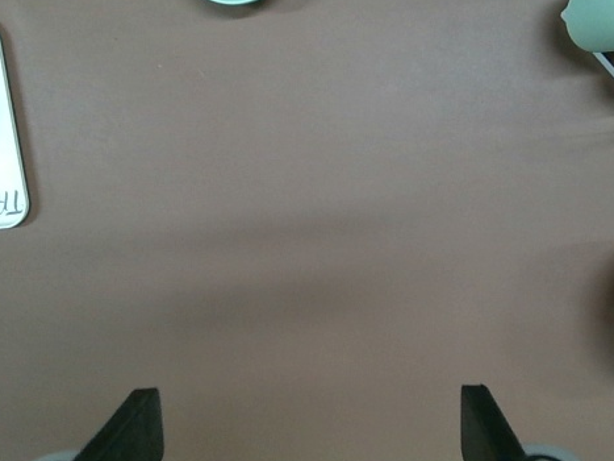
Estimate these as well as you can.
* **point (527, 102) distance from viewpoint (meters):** 0.573
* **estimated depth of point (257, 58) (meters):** 0.612
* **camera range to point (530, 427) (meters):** 0.644
